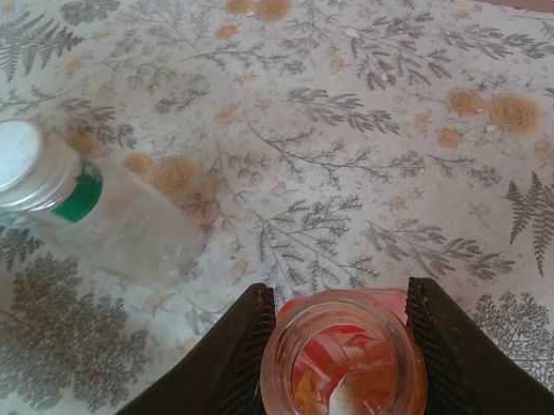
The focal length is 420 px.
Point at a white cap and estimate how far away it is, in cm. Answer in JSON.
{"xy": [33, 168], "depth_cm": 18.4}
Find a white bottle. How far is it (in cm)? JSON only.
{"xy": [90, 206], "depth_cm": 22.0}
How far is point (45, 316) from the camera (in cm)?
31.7
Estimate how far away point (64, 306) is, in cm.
31.9
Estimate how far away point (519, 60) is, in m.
0.368
